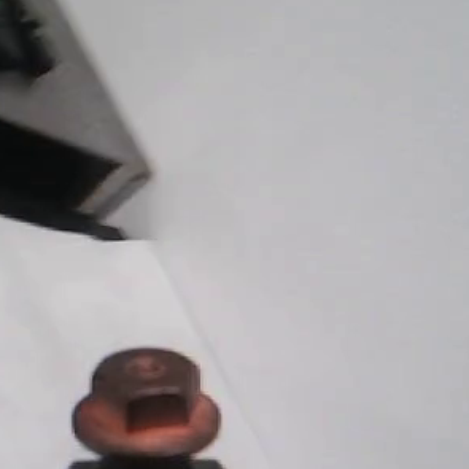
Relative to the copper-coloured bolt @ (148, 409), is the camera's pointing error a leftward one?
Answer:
no
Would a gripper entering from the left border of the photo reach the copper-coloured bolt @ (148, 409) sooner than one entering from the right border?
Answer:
yes
